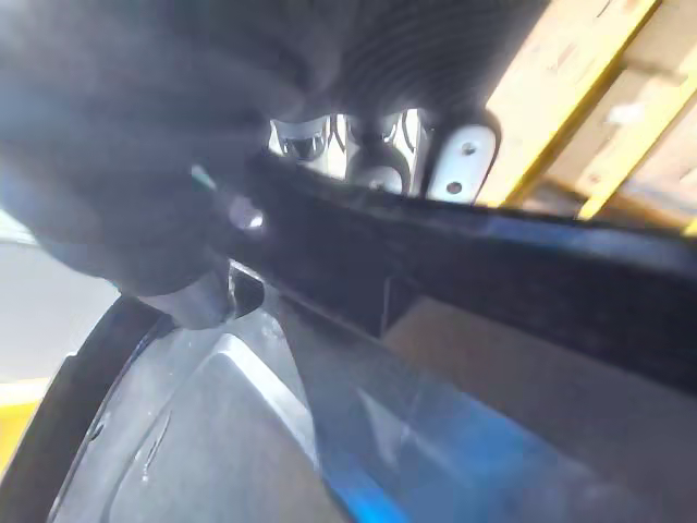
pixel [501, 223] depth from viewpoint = 5.0 cm.
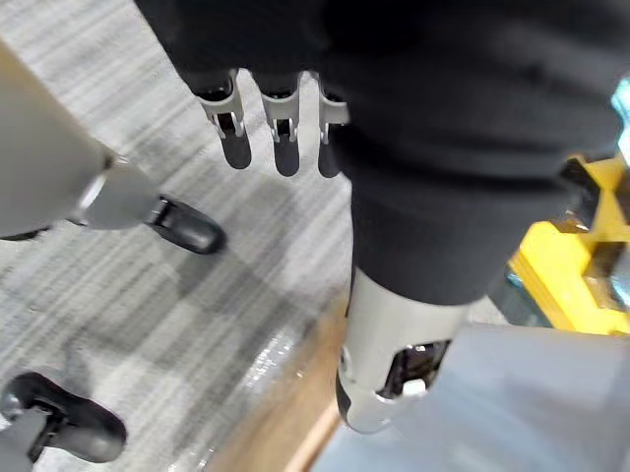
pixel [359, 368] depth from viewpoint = 10.6 cm.
